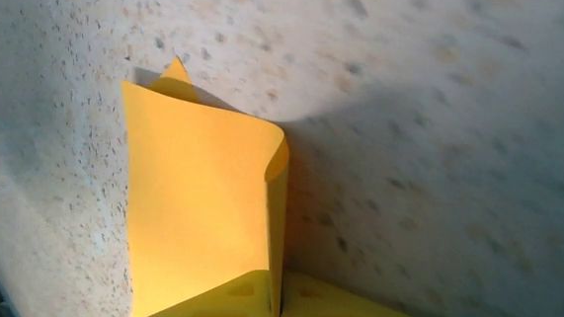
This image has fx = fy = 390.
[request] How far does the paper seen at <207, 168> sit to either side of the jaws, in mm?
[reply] 19 millimetres left.
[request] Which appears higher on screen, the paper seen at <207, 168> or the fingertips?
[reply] The paper seen at <207, 168>.
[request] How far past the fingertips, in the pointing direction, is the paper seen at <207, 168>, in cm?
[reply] Around 2.2 centimetres.
